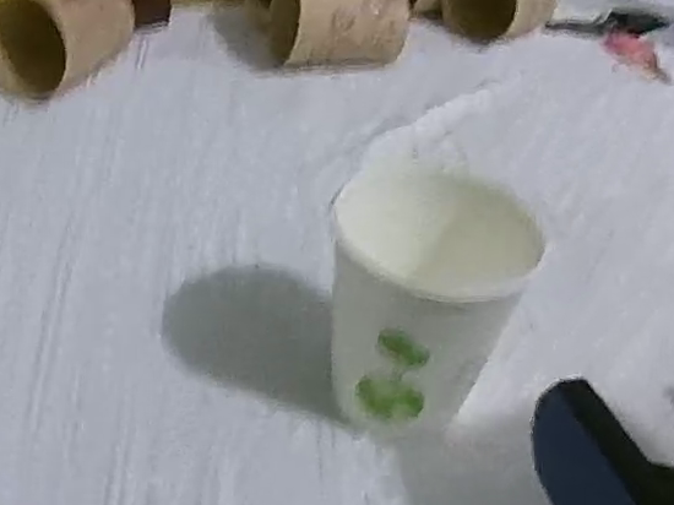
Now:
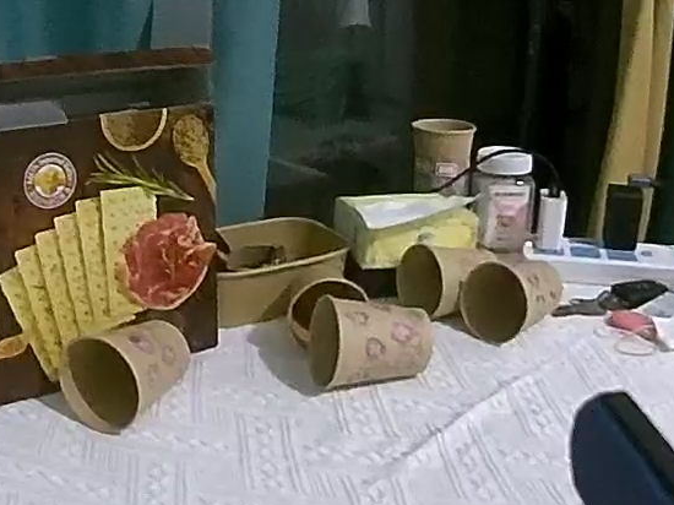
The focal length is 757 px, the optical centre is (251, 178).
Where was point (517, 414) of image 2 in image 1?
[499, 113]
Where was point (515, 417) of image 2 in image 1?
[496, 115]
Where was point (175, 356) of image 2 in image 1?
[116, 22]
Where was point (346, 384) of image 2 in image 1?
[306, 61]
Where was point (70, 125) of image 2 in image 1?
out of view
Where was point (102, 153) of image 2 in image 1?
out of view
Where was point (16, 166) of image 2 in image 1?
out of view
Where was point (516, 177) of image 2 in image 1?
out of view
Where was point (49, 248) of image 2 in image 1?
out of view
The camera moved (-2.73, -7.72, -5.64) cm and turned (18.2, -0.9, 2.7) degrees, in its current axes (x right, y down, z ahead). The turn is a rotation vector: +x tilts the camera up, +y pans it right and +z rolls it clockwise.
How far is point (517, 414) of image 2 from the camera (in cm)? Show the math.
Same point in image 1: (499, 113)
Lens distortion: too large to triangulate
Depth ≈ 53.5 cm
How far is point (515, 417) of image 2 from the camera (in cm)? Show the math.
Same point in image 1: (496, 115)
Lens distortion: too large to triangulate
Depth ≈ 53.1 cm
